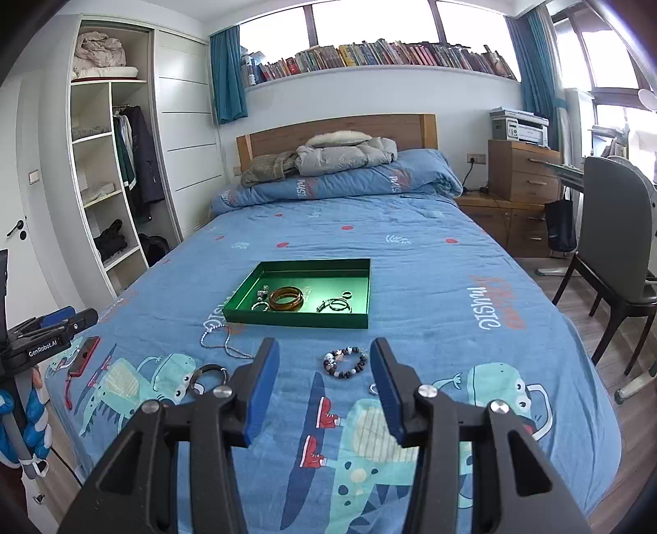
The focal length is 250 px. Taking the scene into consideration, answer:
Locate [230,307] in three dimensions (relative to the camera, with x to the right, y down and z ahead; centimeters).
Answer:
(-21.0, 6.9, 53.0)

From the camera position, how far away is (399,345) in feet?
1.326

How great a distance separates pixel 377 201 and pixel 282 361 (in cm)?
109.1

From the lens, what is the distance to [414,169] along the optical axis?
131.3 cm

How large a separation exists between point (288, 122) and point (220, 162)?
0.713 m

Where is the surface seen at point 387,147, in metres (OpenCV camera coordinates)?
(0.387, -0.798, 1.381)

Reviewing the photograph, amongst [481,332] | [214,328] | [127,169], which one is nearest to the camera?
[481,332]

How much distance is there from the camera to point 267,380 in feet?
0.298

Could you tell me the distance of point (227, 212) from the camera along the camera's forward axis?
1.529 meters

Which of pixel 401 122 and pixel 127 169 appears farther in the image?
pixel 401 122

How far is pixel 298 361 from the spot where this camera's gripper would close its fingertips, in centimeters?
29.5

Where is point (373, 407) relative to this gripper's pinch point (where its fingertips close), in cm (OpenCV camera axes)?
(6.5, 14.5, 18.2)

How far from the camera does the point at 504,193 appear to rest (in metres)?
1.412

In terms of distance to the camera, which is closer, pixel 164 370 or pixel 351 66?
pixel 164 370

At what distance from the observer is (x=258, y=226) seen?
1.109 metres

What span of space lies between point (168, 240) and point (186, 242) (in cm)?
66.5

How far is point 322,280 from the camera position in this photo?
2.029ft

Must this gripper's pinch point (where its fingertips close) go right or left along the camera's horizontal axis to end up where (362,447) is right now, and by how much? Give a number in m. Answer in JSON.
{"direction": "right", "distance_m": 0.046}

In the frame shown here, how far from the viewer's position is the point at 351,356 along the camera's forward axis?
396mm

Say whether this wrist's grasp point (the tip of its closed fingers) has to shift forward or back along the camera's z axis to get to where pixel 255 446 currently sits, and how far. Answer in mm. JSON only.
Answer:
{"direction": "forward", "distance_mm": 145}

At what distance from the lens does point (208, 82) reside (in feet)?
5.126

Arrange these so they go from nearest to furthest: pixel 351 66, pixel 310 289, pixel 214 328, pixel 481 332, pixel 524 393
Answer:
pixel 524 393
pixel 481 332
pixel 214 328
pixel 310 289
pixel 351 66

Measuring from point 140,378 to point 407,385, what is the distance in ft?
1.771

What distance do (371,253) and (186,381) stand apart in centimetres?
58.4

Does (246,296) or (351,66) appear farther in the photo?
(351,66)

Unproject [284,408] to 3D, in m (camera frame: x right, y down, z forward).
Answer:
(-0.058, 0.191, 0.326)

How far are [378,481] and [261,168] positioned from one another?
5.272ft
